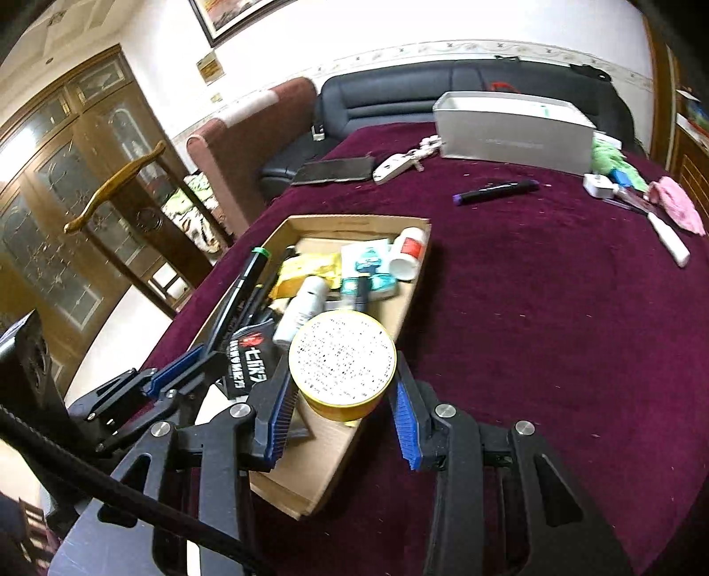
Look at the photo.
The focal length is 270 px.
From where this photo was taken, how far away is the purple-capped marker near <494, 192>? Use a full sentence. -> In this image, the depth of the purple-capped marker near <494, 192> is roughly 0.320 metres.
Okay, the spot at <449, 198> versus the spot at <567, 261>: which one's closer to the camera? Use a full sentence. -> Between the spot at <449, 198> and the spot at <567, 261>, the one more in the foreground is the spot at <567, 261>.
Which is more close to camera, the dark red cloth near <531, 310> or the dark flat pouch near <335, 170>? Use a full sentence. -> Of the dark flat pouch near <335, 170> and the dark red cloth near <531, 310>, the one nearer the lens is the dark red cloth.
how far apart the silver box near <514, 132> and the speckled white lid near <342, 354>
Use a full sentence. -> A string stretched from the silver box near <514, 132> to the speckled white lid near <342, 354> would measure 0.449 metres.
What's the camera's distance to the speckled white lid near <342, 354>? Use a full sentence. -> The estimated depth of the speckled white lid near <342, 354> from the camera is 0.096 metres.
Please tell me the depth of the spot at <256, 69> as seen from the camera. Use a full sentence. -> From the lens, the spot at <256, 69> is about 1.490 metres away.
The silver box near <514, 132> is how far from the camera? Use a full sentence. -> From the lens, the silver box near <514, 132> is about 0.317 metres away.
